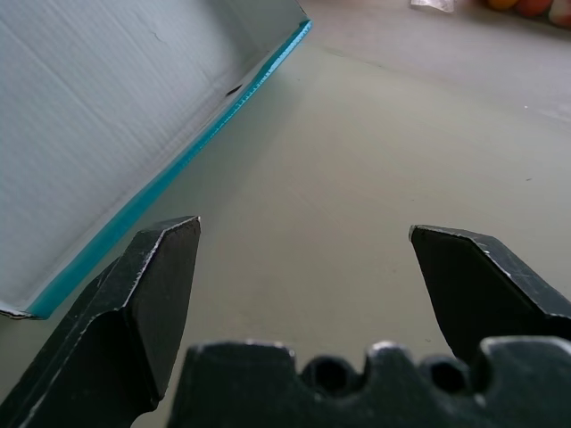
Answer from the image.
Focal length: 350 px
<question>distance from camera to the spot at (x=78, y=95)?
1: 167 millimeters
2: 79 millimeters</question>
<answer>1</answer>
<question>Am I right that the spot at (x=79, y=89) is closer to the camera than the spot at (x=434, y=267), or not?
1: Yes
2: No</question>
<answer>2</answer>
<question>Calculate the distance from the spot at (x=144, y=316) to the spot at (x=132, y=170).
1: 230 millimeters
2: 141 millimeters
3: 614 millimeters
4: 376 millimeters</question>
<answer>2</answer>
